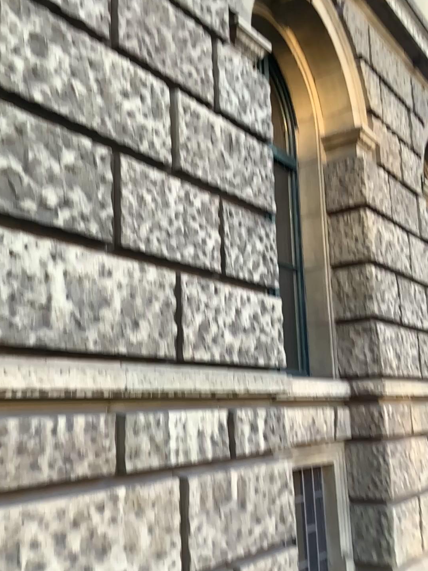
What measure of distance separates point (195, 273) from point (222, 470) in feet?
3.48

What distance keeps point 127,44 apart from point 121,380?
168cm

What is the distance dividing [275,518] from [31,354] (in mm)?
2035

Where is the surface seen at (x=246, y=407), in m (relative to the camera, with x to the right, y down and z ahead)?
(0.19, 0.72, 3.71)

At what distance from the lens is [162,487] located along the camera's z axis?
294cm

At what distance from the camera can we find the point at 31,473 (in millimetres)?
2306

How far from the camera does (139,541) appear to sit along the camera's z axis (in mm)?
2753

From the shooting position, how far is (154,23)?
3410 millimetres

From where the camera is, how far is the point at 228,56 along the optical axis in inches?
161

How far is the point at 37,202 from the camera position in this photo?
2519mm

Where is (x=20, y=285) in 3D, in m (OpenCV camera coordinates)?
(-0.74, 0.00, 2.39)

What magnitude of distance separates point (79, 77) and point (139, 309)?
109cm

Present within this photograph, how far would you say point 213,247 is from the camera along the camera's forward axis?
11.8 ft

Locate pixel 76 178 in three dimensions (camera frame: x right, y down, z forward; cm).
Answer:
(-60, -46, 272)

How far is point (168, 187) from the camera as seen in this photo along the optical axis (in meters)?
3.30

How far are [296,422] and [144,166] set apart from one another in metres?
2.55

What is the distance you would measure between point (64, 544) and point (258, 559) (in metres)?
1.51

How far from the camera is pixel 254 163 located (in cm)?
417
